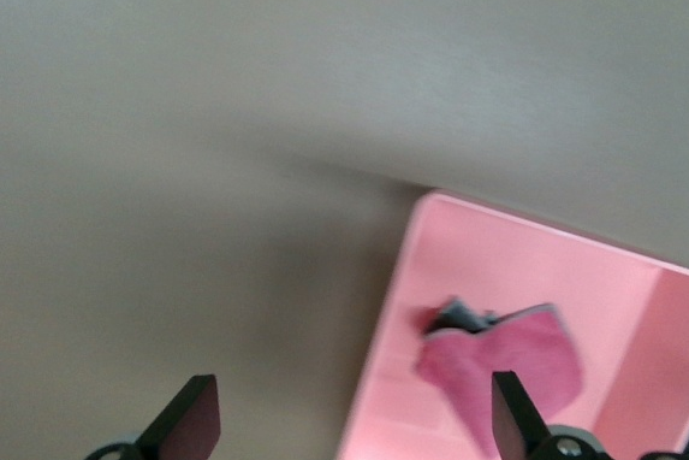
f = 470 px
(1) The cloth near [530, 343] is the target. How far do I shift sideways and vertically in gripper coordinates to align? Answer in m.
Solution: 0.142 m to the right, 0.089 m down
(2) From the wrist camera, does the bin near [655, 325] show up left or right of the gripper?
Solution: Right
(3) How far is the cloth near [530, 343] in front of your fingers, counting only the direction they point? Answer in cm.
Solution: Roughly 24.4 cm
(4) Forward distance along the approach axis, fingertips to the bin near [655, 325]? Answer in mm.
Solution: Roughly 241 mm
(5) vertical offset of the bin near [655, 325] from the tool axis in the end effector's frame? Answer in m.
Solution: 0.072 m down
